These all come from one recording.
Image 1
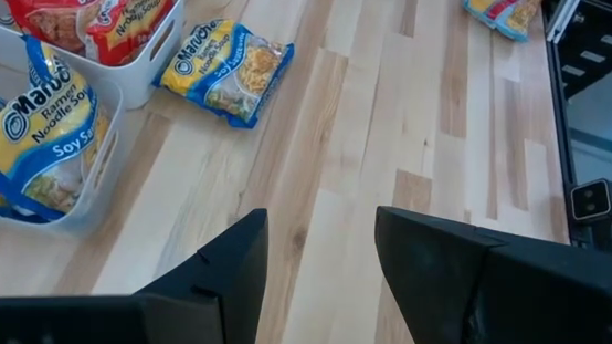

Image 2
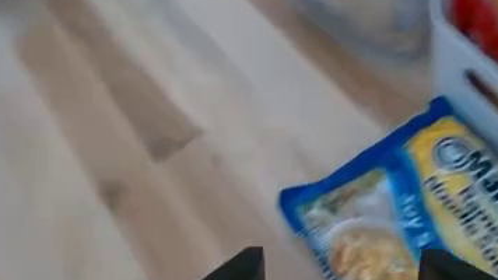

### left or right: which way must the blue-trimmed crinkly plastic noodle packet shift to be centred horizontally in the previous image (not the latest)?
right

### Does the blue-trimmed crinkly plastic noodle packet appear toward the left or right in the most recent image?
right

